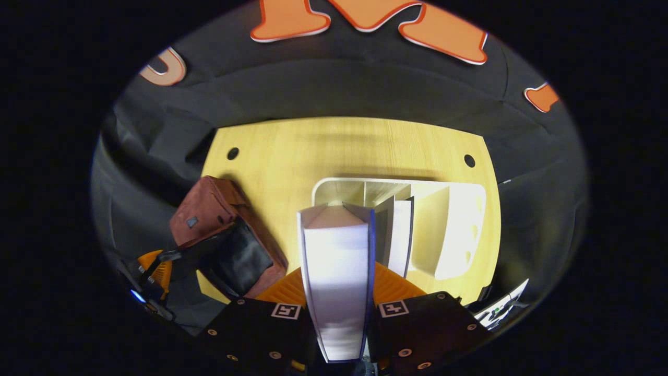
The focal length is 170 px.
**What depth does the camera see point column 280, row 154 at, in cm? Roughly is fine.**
Approx. 45 centimetres

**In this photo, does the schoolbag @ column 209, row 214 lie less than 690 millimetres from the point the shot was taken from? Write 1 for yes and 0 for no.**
1

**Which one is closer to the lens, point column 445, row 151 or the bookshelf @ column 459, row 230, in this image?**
The bookshelf @ column 459, row 230

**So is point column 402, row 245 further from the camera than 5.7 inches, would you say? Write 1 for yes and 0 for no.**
1

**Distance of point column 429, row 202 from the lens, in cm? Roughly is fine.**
Approx. 33 centimetres

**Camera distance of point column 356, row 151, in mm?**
Approx. 442 millimetres

